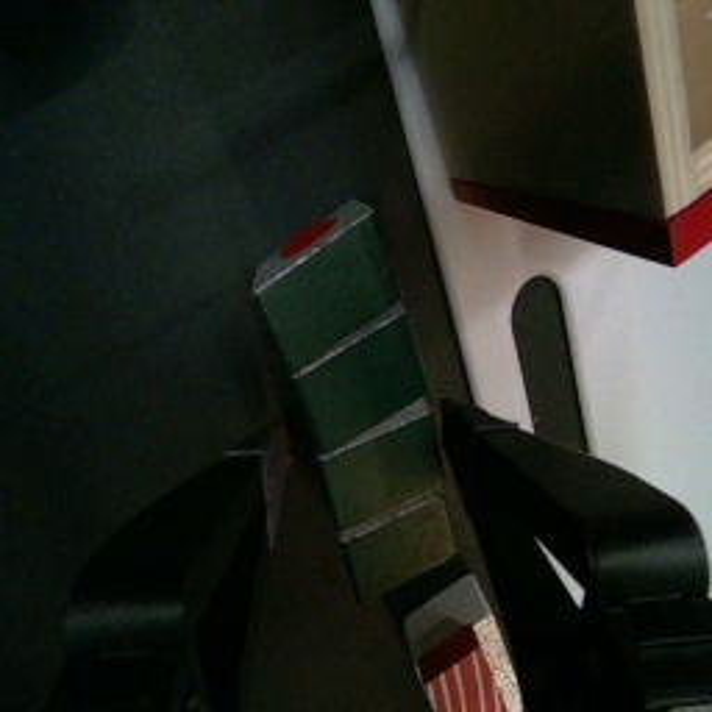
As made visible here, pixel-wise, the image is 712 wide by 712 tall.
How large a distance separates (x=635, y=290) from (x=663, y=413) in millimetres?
50

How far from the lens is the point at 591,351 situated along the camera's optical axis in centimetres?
18.6

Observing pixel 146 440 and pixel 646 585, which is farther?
pixel 146 440

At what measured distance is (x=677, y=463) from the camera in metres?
0.208

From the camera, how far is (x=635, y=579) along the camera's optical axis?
7.1 cm

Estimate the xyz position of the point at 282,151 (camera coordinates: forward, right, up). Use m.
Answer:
(0.145, -0.025, 0.052)

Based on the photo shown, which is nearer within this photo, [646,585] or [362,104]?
[646,585]

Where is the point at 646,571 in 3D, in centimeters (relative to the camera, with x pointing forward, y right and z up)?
(7.1, 4.8, -2.6)

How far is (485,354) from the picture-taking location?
0.176 metres

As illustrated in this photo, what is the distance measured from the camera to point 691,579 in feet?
0.235

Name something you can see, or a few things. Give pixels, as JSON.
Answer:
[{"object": "sushi roll", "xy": [357, 404]}]

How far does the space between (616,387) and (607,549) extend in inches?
5.61

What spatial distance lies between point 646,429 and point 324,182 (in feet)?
0.557

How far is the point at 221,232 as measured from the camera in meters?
0.149

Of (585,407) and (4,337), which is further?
(585,407)

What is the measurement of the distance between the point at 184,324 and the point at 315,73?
0.255 feet

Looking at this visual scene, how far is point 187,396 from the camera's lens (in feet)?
0.524

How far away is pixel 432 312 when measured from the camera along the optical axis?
0.544ft
